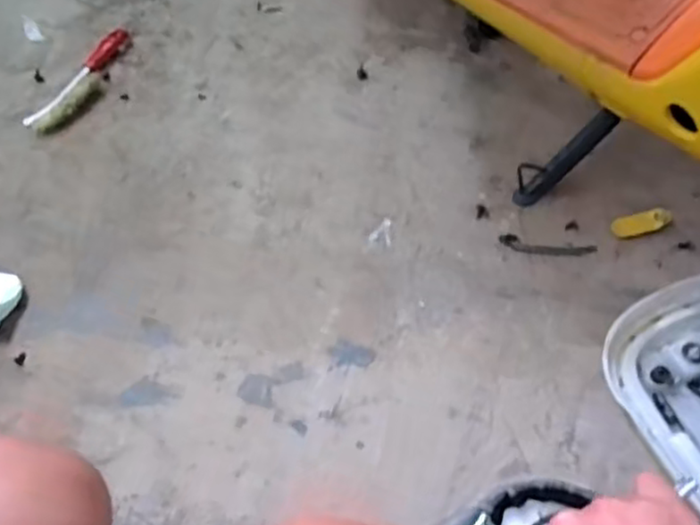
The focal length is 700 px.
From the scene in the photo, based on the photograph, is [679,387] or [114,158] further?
[114,158]

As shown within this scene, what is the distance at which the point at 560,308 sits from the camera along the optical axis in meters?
0.824

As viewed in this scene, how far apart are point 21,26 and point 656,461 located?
1.119 m

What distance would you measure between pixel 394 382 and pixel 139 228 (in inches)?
15.27

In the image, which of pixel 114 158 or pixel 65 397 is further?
pixel 114 158

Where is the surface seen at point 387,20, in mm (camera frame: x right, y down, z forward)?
(59, -386, 1119)

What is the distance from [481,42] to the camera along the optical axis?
108.6 centimetres

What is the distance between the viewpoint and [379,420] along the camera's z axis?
0.772 m

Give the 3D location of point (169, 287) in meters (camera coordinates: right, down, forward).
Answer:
(-0.222, 0.030, 0.860)

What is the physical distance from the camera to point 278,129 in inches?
39.05

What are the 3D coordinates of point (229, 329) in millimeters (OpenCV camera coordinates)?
(-143, 80, 833)

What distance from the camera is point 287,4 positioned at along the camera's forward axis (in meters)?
1.143

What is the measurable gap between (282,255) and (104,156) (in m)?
0.313

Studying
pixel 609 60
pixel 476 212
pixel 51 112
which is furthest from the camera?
pixel 51 112

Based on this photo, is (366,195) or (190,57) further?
(190,57)

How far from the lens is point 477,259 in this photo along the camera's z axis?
88.0 centimetres

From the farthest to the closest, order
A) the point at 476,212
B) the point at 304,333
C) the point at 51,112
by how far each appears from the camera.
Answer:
the point at 51,112, the point at 476,212, the point at 304,333

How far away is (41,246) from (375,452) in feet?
1.642

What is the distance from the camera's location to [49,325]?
0.845 meters

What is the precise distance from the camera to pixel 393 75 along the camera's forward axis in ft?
3.491

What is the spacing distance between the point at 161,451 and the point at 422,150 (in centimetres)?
52.0

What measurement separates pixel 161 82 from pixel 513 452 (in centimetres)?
74.2

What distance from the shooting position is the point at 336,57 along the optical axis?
3.548ft
